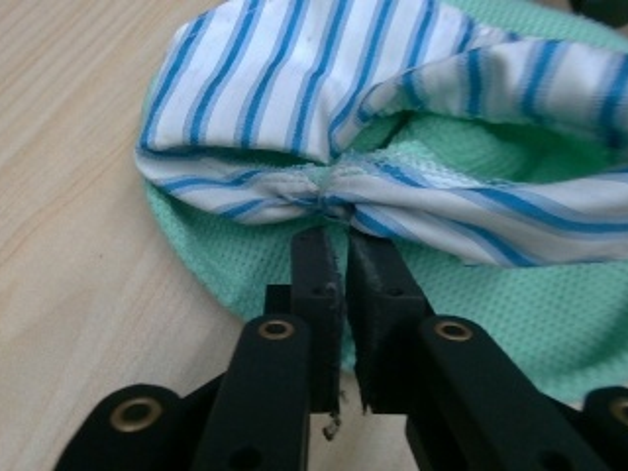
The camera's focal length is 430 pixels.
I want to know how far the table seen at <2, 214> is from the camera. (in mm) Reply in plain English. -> The table seen at <2, 214> is at a depth of 136 mm.
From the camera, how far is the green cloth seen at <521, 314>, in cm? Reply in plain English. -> The green cloth seen at <521, 314> appears at a camera distance of 10.9 cm.
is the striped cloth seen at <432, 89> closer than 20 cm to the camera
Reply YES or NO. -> YES.
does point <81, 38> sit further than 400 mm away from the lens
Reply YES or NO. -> NO.
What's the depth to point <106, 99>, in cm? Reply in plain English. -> Point <106, 99> lies at roughly 15.4 cm from the camera.
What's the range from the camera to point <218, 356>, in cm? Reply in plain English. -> From the lens, point <218, 356> is about 12.1 cm away.
